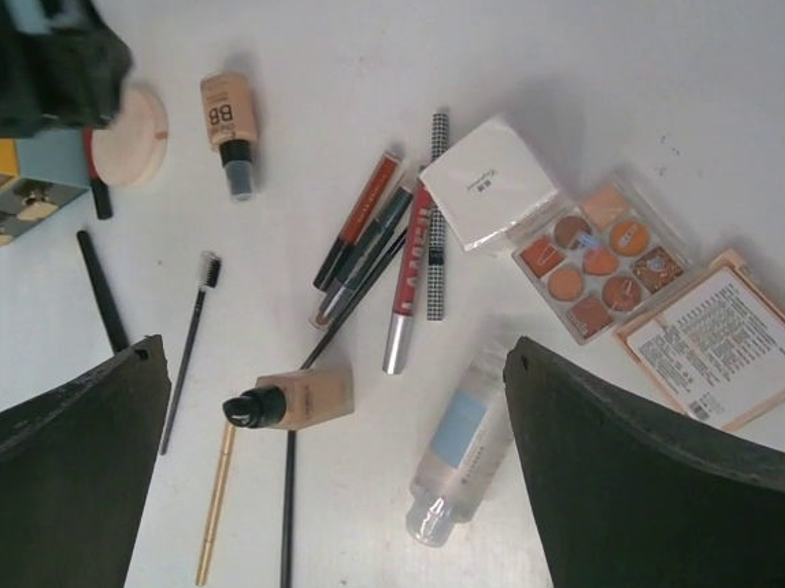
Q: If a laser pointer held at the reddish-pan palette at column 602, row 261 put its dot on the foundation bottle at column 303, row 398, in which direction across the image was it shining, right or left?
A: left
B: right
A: A
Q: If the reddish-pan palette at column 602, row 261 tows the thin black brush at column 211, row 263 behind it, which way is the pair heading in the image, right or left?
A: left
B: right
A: B
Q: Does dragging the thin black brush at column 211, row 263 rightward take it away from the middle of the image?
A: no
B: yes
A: A
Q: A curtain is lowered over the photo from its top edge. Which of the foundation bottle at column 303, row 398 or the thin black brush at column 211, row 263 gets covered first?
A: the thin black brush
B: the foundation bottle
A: A
